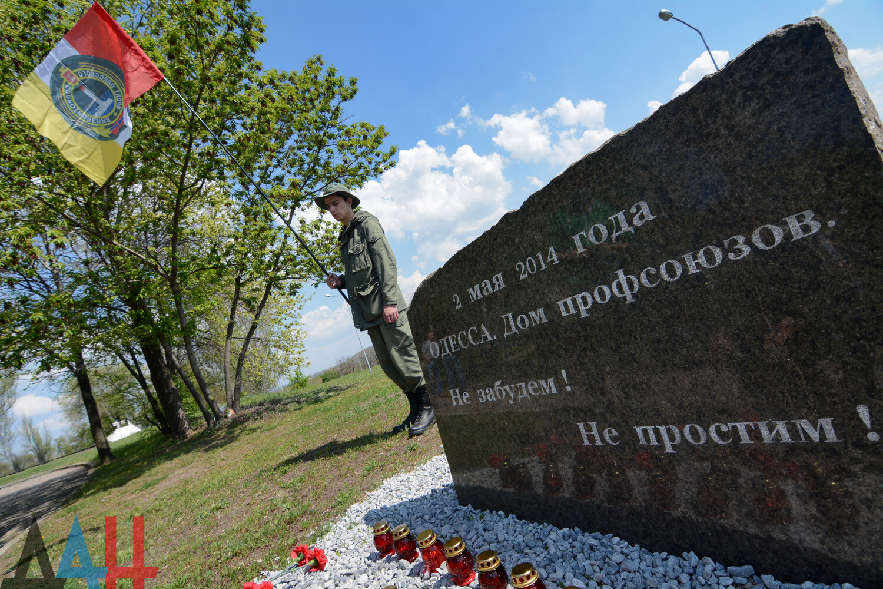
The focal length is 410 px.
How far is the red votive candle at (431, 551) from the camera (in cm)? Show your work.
Edges: (424, 530), (439, 567)
Physical span ≈ 21.5 cm
Span in the image = √((439 - 424)² + (567 - 530)²) = 40 px
Depth = focal length · physical span / span in the image = 410 · 21.5 / 40 = 220.4 cm
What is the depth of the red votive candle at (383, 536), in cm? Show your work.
Edges: (378, 521), (387, 555)
Physical span ≈ 21.7 cm
Span in the image = √((387 - 378)² + (555 - 521)²) = 35 px
Depth = focal length · physical span / span in the image = 410 · 21.7 / 35 = 254.2 cm
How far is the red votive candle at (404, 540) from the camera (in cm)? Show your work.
Edges: (401, 523), (410, 562)
Physical span ≈ 23.5 cm
Span in the image = √((410 - 401)² + (562 - 523)²) = 40 px
Depth = focal length · physical span / span in the image = 410 · 23.5 / 40 = 240.9 cm
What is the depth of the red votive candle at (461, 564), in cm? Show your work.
Edges: (454, 536), (465, 585)
Physical span ≈ 24.2 cm
Span in the image = √((465 - 454)² + (585 - 536)²) = 50 px
Depth = focal length · physical span / span in the image = 410 · 24.2 / 50 = 198.4 cm
